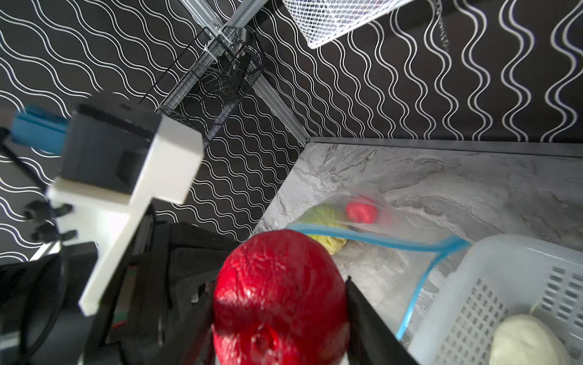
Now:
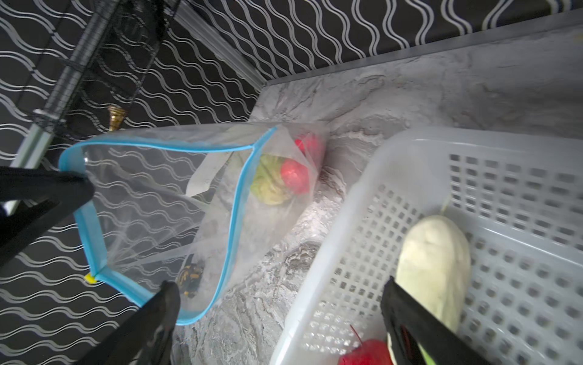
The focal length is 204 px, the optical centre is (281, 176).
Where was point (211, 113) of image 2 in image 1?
[258, 158]
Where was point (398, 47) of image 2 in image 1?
[452, 138]
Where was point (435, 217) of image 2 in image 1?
[527, 318]
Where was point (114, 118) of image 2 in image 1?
hidden
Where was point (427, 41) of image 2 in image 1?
[482, 139]
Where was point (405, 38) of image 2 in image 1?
[462, 133]
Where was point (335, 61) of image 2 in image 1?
[386, 136]
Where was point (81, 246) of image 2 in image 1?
hidden
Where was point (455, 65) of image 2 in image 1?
[519, 169]
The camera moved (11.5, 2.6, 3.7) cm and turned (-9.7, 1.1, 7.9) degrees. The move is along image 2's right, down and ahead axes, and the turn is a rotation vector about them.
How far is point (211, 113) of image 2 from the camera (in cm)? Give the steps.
Match in image 1: (258, 158)
Lens distortion: small
Corrected for the turn = (258, 158) rotated by (9.7, -1.1, -7.9) degrees = (249, 126)
Disparity in x = 249 - 211 = 38 px
Pixels from centre = 249 - 281 = -32 px
Depth = (focal length × move right - pixels from centre × move ahead) / disparity = (204 × 11.5 - (-32) × 3.7) / 38 = (2346 - (-118.4)) / 38 = 2464.4 / 38 = 64.9 cm
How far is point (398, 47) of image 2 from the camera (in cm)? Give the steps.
Match in image 1: (452, 138)
Lens distortion: small, but non-square pixels can throw off triangulation
Depth ≈ 36.3 cm
